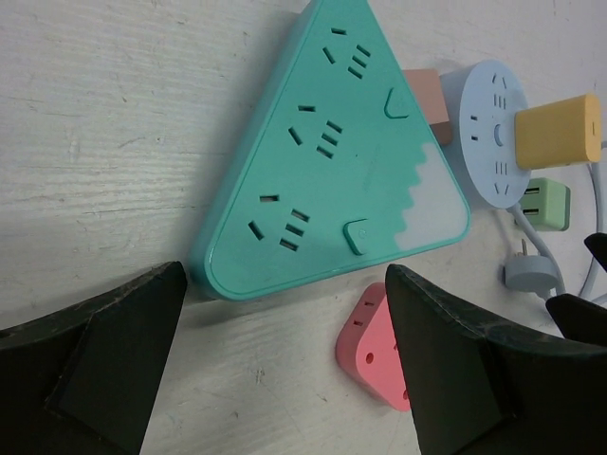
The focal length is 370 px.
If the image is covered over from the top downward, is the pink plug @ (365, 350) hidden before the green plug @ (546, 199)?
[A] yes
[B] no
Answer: B
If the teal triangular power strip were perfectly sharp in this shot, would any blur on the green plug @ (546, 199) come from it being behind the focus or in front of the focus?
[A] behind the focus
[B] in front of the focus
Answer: A
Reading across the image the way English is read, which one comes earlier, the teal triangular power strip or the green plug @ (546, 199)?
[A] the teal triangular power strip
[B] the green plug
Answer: A
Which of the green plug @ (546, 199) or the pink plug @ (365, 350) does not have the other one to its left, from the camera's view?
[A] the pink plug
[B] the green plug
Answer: A
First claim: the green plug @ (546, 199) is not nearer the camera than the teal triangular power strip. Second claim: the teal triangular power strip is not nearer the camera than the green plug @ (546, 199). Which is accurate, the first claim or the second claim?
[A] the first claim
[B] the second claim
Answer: A
